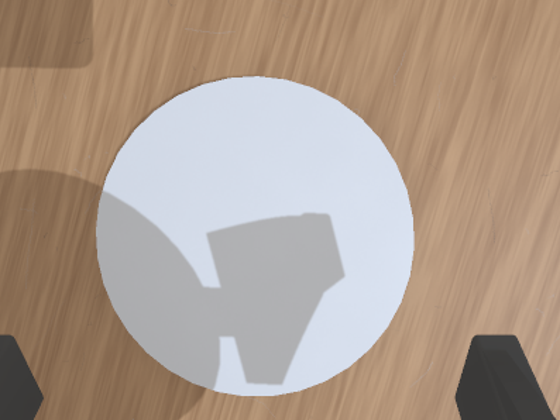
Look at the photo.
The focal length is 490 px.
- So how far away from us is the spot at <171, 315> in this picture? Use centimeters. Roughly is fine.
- Approximately 16 cm.
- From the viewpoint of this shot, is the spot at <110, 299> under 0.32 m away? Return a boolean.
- True
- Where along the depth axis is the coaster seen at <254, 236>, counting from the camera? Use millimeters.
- It's roughly 156 mm from the lens.
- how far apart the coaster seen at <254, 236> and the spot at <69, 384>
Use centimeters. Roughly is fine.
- roughly 8 cm
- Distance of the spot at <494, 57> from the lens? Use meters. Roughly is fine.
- The spot at <494, 57> sits about 0.15 m away.
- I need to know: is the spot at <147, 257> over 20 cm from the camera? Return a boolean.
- False
